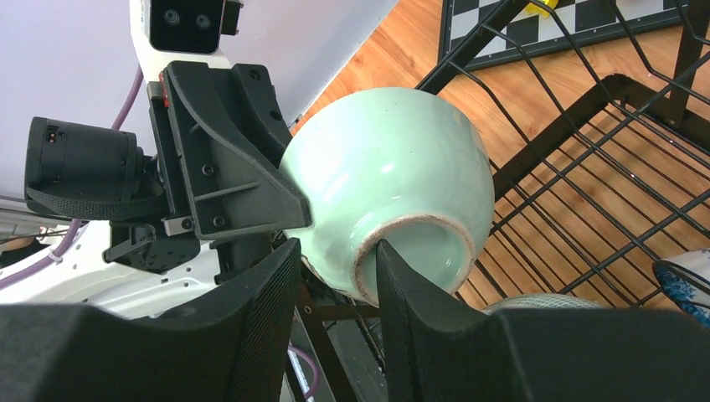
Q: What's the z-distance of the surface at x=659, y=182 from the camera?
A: 32.5 cm
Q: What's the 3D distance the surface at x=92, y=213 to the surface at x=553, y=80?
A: 46.5 cm
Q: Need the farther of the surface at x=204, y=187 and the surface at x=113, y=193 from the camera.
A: the surface at x=113, y=193
